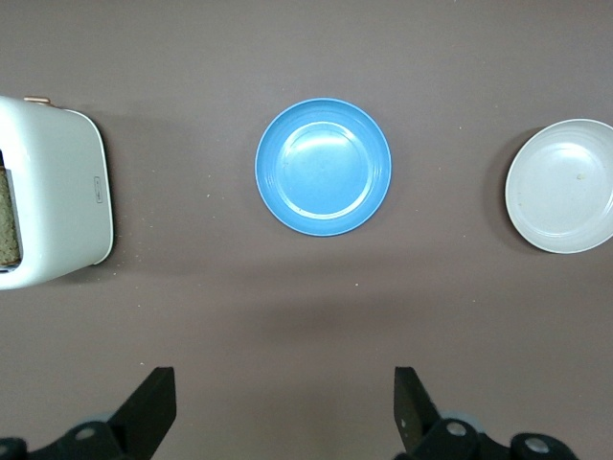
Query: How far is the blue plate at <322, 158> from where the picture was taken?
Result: ~55.7 cm
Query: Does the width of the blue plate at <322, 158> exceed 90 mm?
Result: Yes
